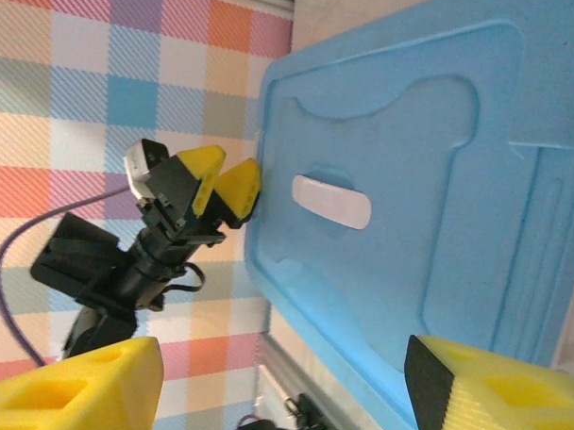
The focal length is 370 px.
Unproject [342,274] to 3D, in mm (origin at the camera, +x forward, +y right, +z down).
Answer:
(267, 39, 43)

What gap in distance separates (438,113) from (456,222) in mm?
57

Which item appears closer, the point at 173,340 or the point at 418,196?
the point at 418,196

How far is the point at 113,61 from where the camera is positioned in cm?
64.7

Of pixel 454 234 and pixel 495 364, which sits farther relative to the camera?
pixel 454 234

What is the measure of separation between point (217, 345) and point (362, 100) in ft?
2.330

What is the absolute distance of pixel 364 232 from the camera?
0.244 metres

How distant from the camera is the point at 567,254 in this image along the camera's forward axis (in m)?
0.140

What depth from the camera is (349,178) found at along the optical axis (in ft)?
0.849

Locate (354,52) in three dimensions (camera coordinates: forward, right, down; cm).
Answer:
(24.2, 4.4, -10.6)

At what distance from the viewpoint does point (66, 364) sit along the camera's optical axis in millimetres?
74

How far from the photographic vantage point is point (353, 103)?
0.842 feet

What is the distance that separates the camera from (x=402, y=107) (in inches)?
8.43

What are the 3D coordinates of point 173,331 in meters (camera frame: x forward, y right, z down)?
(0.768, -0.238, 0.244)

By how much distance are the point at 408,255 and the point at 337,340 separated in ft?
0.294

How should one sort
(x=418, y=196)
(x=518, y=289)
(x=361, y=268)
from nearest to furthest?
1. (x=518, y=289)
2. (x=418, y=196)
3. (x=361, y=268)

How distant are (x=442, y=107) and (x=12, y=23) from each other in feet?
2.268

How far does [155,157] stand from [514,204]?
33.4 cm

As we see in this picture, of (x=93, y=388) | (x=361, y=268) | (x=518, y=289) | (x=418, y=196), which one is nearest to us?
(x=93, y=388)

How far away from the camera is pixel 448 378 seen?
0.233 ft

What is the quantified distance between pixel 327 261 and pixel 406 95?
0.132 meters

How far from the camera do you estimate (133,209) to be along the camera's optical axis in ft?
2.289
